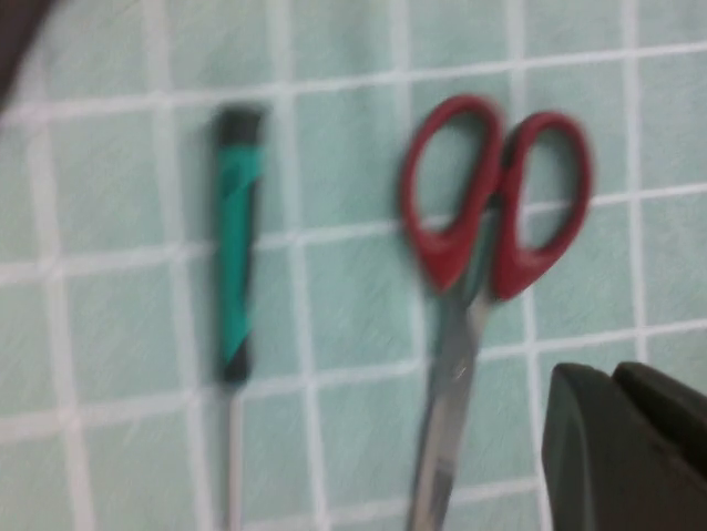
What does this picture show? It shows a few hand tools, including scissors and a screwdriver, lying on a pale green surface with a white grid, with dark gripper parts at the edges.
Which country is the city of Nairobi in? Nairobi is in Kenya.
From where this photo was taken, how far away is the surface at (629, 483) (cm)? about 7.2 cm
From this vantage point, how far off is the surface at (561, 42) (cm)? about 24.4 cm
Is distance camera to the green-and-black screwdriver near (234, 277) smaller than 42 cm? Return a boolean. true
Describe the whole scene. The camera looks down at a pale green surface crossed by white grid lines. A pair of red-handled scissors lies near the middle, with a green-and-black screwdriver to its left. Dark shapes, probably parts of the gripper, show at the lower right and upper left, and the image is rather blurry.
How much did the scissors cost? The photo can't tell.
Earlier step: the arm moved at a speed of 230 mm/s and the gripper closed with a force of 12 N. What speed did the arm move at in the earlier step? The arm moved at 230 mm/s.
